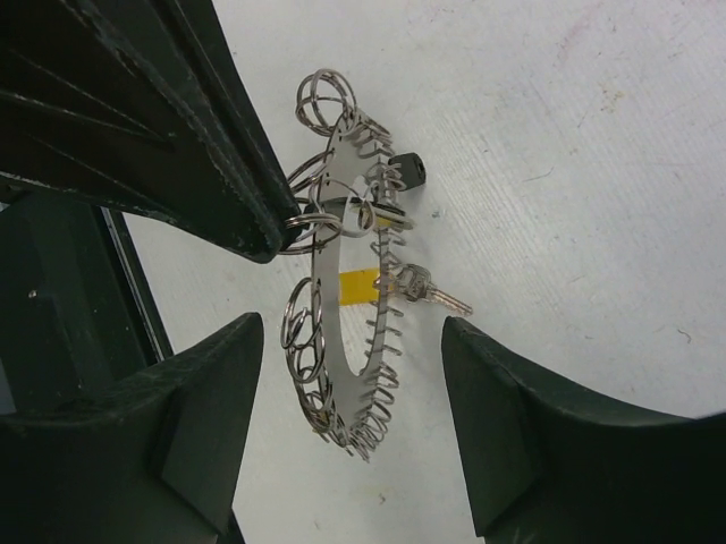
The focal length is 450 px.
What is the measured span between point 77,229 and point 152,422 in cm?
37.0

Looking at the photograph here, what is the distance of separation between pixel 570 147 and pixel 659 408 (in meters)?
0.164

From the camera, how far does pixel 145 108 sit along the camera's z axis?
0.084 meters

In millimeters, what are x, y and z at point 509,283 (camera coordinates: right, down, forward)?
(94, 8, 281)

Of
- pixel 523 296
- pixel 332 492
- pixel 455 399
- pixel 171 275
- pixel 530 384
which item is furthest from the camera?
pixel 171 275

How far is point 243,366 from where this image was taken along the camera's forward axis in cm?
12.5

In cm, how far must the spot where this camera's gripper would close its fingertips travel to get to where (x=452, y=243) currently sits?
16.1

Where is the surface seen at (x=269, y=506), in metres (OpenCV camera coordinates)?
(-0.064, 0.165, 0.310)

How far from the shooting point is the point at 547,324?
273 millimetres

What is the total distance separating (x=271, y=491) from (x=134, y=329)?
165 mm

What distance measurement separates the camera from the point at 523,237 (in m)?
0.281

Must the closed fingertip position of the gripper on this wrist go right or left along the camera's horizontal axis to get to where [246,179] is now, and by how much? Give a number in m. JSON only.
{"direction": "left", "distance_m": 0.022}

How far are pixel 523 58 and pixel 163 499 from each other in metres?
0.313

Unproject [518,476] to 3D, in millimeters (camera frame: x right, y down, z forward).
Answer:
(29, 37, 80)

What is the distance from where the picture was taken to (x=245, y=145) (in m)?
0.096

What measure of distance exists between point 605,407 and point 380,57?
0.300 m

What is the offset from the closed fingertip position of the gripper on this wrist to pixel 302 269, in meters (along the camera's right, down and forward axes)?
(-0.039, -0.020, 0.170)

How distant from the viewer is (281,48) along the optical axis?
1.109 ft

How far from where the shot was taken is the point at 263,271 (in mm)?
326

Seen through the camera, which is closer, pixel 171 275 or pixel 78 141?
pixel 78 141

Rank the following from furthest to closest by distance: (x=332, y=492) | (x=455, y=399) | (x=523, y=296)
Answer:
(x=332, y=492), (x=523, y=296), (x=455, y=399)

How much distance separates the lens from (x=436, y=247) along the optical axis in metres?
0.295

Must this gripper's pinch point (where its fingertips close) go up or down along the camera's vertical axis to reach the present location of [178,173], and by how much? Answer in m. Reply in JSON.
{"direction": "up", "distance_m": 0.039}

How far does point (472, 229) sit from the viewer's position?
0.952 ft

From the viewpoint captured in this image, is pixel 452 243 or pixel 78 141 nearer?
pixel 78 141

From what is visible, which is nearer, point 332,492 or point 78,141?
point 78,141

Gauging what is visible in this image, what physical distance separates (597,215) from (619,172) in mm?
30
